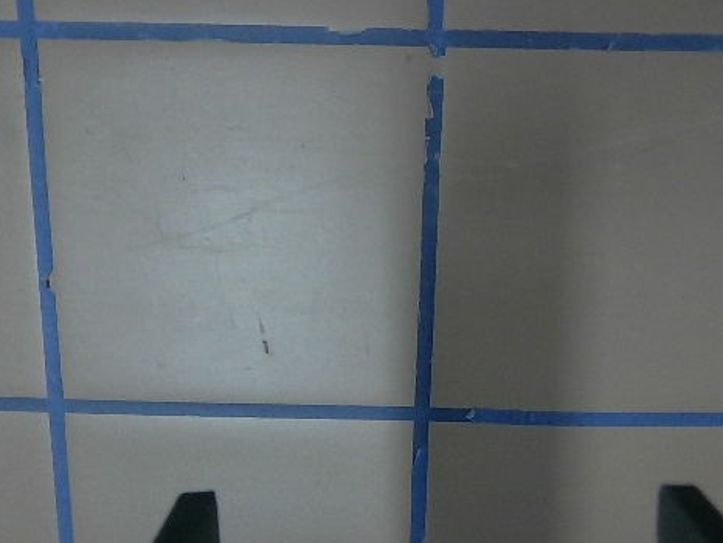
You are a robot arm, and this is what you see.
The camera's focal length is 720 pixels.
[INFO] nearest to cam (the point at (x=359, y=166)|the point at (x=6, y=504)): The point at (x=359, y=166).
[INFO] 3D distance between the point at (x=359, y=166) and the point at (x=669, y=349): 23.1 cm.
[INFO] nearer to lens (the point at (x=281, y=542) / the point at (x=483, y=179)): The point at (x=483, y=179).
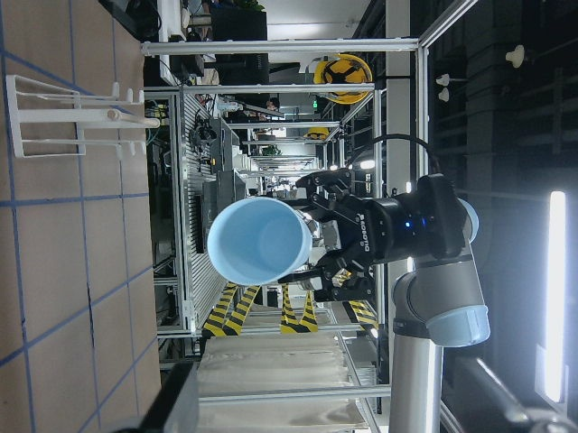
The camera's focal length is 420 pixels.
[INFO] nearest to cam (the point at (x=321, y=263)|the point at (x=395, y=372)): The point at (x=321, y=263).
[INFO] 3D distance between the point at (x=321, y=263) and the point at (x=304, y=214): 5.7 cm.
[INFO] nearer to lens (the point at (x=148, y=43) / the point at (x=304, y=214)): The point at (x=304, y=214).
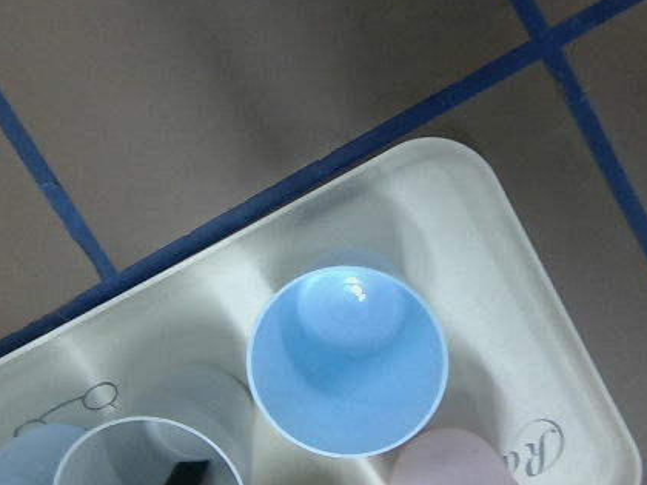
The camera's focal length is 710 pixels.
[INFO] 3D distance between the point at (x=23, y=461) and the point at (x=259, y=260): 13.4 cm.
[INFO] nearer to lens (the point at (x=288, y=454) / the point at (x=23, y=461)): The point at (x=23, y=461).
